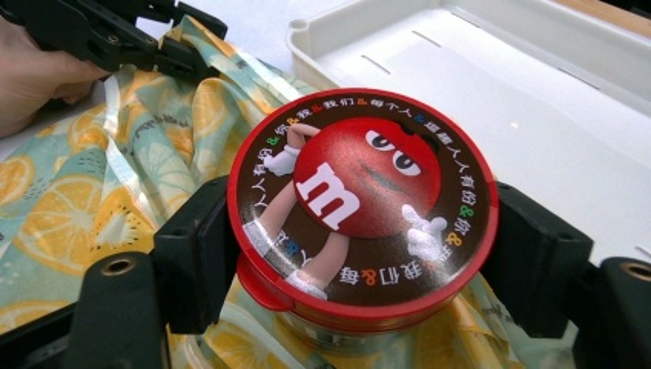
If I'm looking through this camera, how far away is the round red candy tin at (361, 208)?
Roughly 8.0 cm
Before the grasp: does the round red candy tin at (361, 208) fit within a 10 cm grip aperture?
Yes
